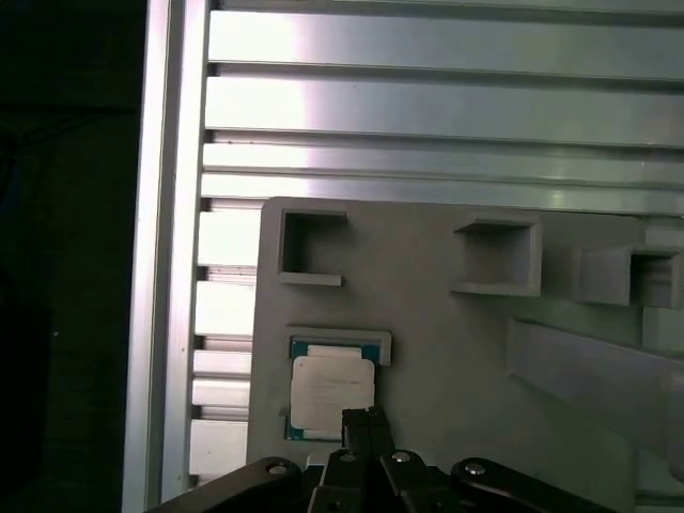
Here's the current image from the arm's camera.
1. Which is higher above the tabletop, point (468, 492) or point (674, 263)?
Point (468, 492)
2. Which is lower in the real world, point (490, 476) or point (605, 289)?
Point (605, 289)
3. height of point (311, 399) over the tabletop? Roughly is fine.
2 centimeters
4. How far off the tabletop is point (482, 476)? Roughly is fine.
14 centimeters
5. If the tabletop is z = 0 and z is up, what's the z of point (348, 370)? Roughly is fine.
2 centimeters
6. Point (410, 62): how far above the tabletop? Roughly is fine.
0 centimeters
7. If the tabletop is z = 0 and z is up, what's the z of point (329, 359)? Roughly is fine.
2 centimeters
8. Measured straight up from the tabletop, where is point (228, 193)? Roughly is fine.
0 centimeters
